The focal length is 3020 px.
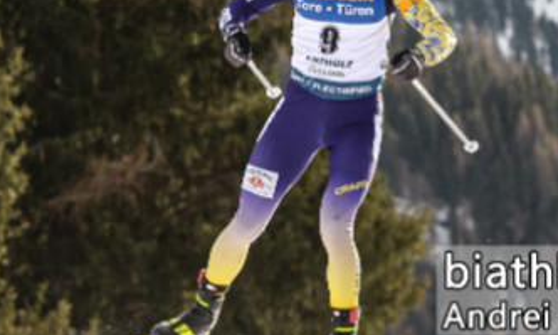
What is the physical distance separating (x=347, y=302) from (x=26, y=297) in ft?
75.3

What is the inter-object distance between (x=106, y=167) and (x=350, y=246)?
74.1ft

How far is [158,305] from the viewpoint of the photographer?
38388 millimetres

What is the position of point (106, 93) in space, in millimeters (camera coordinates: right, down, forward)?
(-2309, -991, 40435)

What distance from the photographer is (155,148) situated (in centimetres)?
3916

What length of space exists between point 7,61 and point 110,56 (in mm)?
5484

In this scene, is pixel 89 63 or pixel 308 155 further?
pixel 89 63

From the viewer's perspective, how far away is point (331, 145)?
14734mm

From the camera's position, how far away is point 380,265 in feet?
132

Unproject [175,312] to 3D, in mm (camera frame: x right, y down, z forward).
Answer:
(-1271, 1777, 37106)

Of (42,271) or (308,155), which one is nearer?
(308,155)

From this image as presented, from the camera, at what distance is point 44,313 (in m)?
38.8

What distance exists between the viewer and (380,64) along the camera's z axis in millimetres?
14427

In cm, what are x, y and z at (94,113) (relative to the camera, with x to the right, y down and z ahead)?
(-246, -72, 4025)

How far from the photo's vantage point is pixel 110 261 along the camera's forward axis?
3895 cm

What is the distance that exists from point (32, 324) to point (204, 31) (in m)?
7.55

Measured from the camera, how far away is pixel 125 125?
40.3 metres

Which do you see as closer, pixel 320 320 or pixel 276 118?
pixel 276 118

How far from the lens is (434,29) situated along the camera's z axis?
1453cm

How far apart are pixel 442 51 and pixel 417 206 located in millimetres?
28536

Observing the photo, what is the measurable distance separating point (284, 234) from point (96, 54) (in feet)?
11.3
